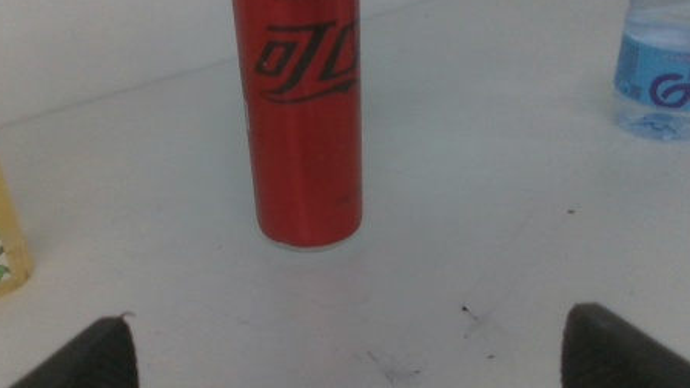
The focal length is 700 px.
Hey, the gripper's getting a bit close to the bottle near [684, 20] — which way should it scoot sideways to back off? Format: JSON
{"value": "left"}
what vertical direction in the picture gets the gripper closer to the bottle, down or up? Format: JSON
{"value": "up"}
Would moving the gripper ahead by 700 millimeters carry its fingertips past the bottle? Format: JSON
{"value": true}
